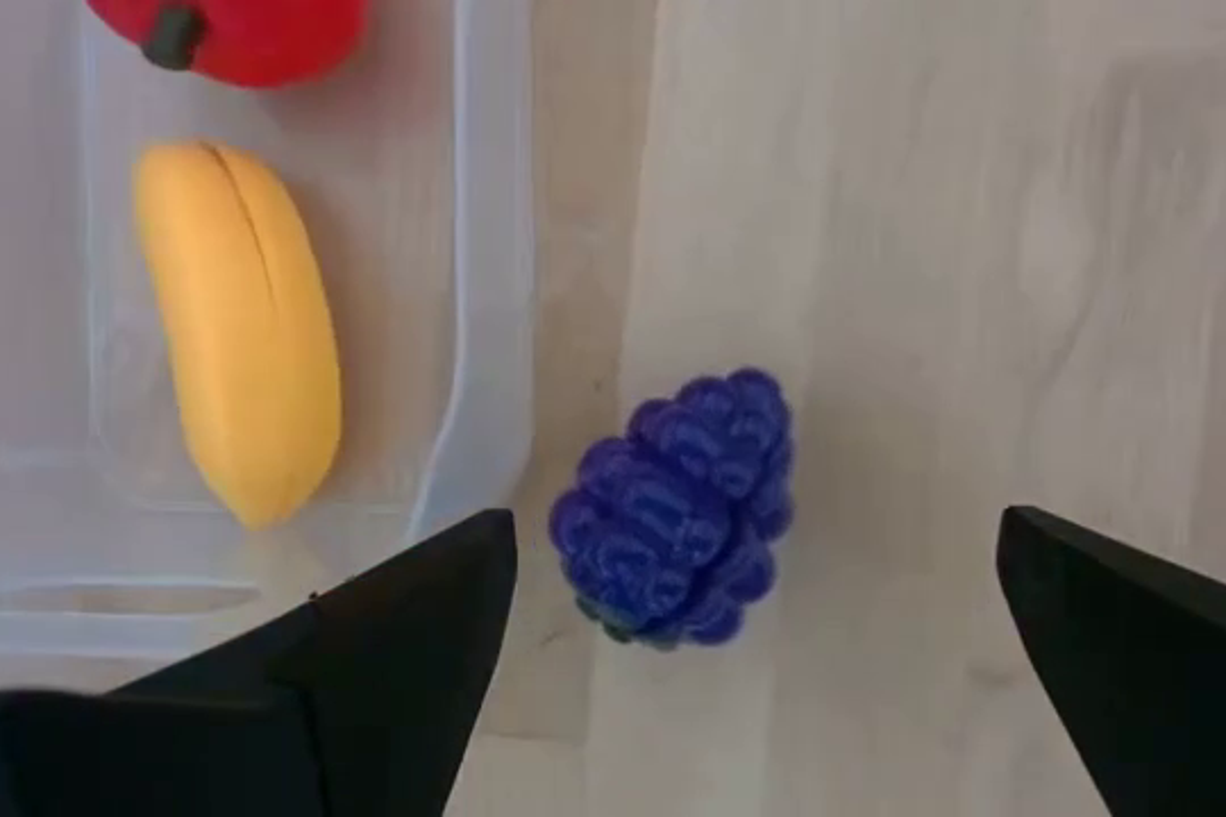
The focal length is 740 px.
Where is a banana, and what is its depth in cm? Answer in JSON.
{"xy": [219, 223], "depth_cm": 16.4}
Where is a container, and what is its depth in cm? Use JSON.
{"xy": [114, 568], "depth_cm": 20.1}
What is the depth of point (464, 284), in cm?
19.4
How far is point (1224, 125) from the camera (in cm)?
17.9
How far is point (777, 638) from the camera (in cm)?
18.9
